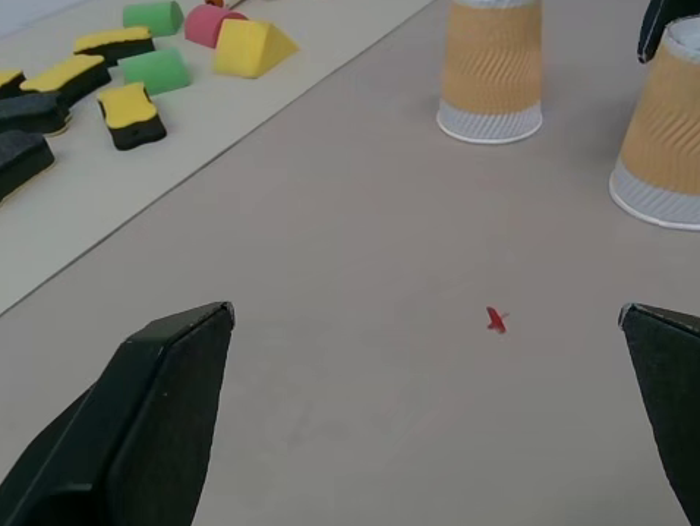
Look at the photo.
Operator: I want the one farther from the camera, the spot at pixel 246,30 or the spot at pixel 255,197.
Robot: The spot at pixel 246,30 is deeper.
Operator: Does the gap between the lens and the spot at pixel 602,274 exceed 0.18 meters?
Robot: Yes.
Operator: Distance from camera to the spot at pixel 122,428: does it exceed 0.03 meters?
Robot: Yes.
